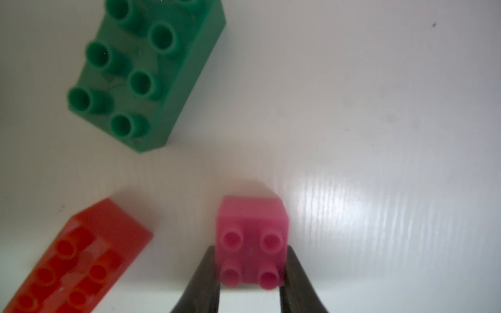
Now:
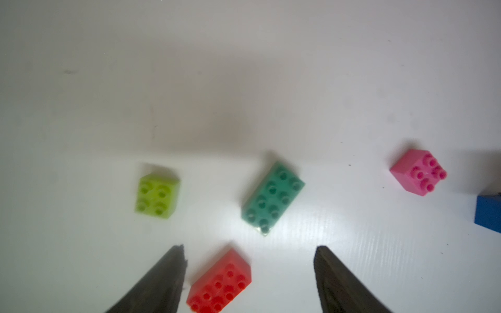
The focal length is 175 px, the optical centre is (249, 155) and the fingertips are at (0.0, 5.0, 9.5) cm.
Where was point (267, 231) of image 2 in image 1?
[131, 131]
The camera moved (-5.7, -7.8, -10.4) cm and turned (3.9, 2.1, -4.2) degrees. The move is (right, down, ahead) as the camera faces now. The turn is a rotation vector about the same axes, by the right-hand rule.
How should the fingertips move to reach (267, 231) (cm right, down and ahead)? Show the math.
Same point in image 1: (131, 131)
Lens distortion: small
With the camera's turn undone = (131, 131) rotated by (-3.9, -2.1, 4.2) degrees = (124, 134)
Parallax in x = 124 - 267 = -143 px
Pixels from centre = 124 - 249 = -125 px
Depth = (focal length × move right - pixels from centre × move ahead) / parallax = (175 × (-5.7) - (-125) × (-10.4)) / (-143) = (-997.5 - 1300) / (-143) = -2297.5 / (-143) = 16.1 cm
Right of the camera ≈ 1.6 cm
Down from the camera ≈ 6.6 cm
Offset = (right, down, depth) - fingertips = (1.6, 6.6, 16.1) - (0.0, 5.0, 9.5) = (1.6, 1.6, 6.6) cm
Between the fingers? no
